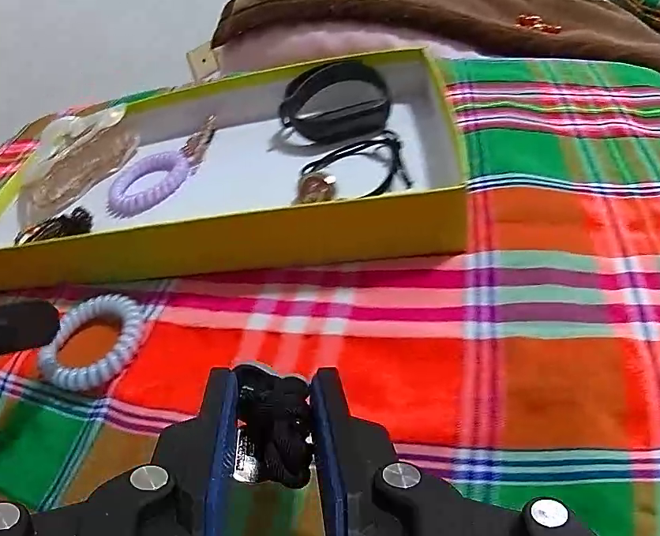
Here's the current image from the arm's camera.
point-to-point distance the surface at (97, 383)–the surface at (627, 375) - 196 millimeters.
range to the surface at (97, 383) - 173 millimeters.
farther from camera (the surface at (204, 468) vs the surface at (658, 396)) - The surface at (658, 396).
